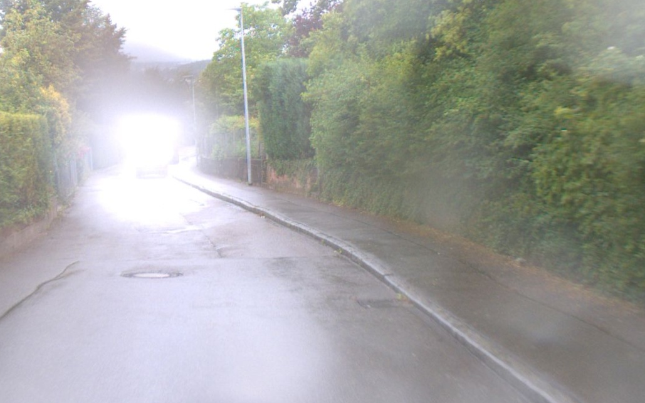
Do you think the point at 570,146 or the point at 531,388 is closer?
the point at 531,388

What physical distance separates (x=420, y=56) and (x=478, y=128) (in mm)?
4201

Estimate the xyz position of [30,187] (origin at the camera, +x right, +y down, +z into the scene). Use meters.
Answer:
(-5.05, -0.23, 17.23)

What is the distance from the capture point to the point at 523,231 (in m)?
12.0

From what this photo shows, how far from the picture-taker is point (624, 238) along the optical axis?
26.7ft

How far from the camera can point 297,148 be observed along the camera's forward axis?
27607mm

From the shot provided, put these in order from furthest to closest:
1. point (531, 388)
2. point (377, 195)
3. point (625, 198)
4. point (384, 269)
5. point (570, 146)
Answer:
point (377, 195) → point (384, 269) → point (570, 146) → point (625, 198) → point (531, 388)

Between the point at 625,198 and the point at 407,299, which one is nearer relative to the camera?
the point at 625,198

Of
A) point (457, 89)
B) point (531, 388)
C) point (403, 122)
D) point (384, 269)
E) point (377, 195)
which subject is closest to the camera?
point (531, 388)

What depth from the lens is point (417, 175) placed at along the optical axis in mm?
17053

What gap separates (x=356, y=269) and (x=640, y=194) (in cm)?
542

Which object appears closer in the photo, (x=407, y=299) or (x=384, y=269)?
(x=407, y=299)

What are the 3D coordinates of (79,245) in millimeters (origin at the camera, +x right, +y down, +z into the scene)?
(-4205, 724, 17376)

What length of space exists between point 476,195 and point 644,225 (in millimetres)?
6242

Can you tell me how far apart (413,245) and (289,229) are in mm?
5748

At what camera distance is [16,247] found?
631 inches

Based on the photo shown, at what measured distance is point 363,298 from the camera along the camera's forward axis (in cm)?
1061

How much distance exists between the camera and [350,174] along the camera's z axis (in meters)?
22.9

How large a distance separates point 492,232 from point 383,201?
6.01 metres

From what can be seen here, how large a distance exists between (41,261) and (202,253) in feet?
7.84

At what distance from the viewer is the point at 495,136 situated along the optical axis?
467 inches

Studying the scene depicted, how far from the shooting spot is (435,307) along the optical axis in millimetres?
9628

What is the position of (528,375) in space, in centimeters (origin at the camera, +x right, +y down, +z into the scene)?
(131, 106, 663)
